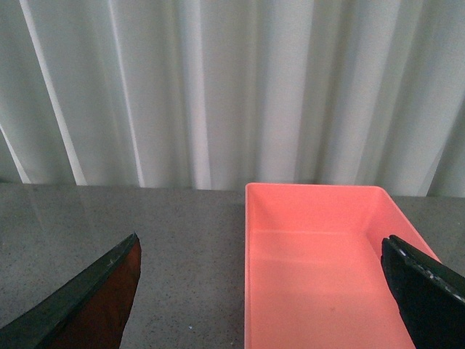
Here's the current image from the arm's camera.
<question>Up or down relative to the camera picture to get the arm pointing at the bin at x=320, y=276?</question>
<answer>Direction: down.</answer>
<question>How far off is the bin at x=320, y=276 from whoever took this picture, in centimetres? A rough figure will do.</question>
<answer>The bin at x=320, y=276 sits about 46cm away.</answer>
<question>does the tool need to go right to center on the bin at x=320, y=276</question>
<answer>Yes.</answer>
